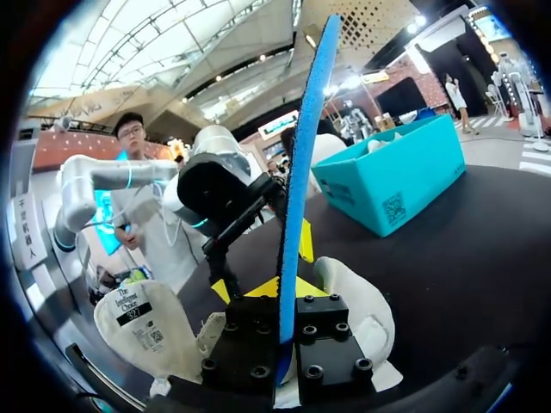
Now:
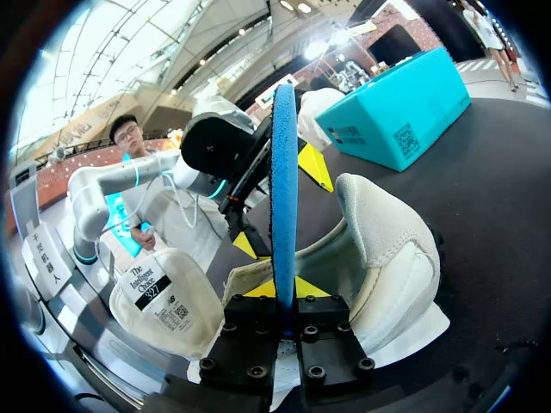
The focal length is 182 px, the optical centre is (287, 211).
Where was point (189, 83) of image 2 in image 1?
[201, 96]
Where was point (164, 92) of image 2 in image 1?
[176, 98]
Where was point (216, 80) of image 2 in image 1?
[226, 100]
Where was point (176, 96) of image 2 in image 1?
[185, 105]
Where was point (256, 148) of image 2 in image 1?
[250, 201]
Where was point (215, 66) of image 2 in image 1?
[229, 86]
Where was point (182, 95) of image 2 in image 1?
[191, 105]
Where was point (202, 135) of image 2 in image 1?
[200, 177]
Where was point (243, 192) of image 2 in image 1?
[228, 238]
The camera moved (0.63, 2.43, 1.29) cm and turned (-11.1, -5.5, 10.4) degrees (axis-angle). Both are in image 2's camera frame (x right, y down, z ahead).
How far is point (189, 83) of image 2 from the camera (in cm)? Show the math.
Same point in image 1: (201, 96)
Lens distortion: too large to triangulate
Depth by eye ≈ 436.8 cm
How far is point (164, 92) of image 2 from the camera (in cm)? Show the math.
Same point in image 1: (176, 98)
Lens distortion: too large to triangulate
Depth by eye ≈ 379.4 cm
